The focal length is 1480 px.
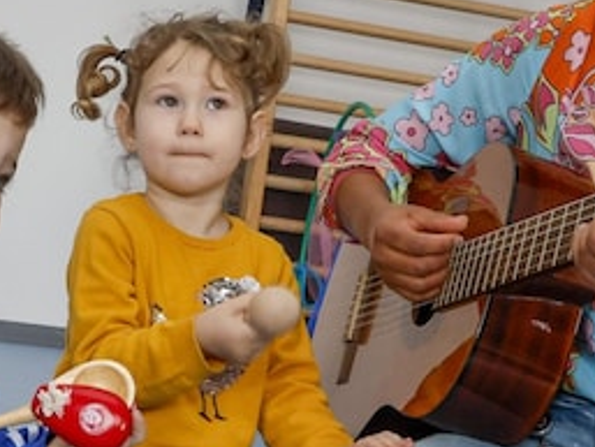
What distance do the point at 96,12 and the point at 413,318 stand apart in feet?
8.36

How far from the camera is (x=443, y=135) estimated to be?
1767mm

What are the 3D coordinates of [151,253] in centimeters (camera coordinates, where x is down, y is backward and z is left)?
(4, -173, 17)

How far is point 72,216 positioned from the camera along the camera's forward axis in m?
4.14

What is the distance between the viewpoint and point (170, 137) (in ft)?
5.76

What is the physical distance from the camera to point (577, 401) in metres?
1.50

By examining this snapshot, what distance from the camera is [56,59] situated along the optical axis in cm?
410

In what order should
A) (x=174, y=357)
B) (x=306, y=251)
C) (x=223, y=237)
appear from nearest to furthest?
(x=174, y=357)
(x=223, y=237)
(x=306, y=251)

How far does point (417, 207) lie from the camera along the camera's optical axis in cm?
175

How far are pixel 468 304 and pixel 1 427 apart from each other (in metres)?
0.59

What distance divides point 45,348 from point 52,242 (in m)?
0.30

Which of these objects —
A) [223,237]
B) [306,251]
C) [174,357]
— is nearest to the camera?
[174,357]

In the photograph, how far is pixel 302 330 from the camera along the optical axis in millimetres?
1810

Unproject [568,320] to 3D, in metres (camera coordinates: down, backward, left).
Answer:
(0.10, -1.47, -0.27)

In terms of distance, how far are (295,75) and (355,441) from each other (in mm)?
2563

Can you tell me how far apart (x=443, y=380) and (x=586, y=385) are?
18 cm

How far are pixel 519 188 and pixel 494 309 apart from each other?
0.14 metres

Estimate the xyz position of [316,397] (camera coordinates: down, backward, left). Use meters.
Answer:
(0.21, -1.78, -0.02)

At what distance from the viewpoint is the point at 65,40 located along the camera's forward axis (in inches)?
162

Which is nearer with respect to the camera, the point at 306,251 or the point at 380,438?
the point at 380,438

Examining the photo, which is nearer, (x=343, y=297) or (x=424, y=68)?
(x=343, y=297)

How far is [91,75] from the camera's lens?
6.17 ft

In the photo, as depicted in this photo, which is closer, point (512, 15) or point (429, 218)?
point (429, 218)
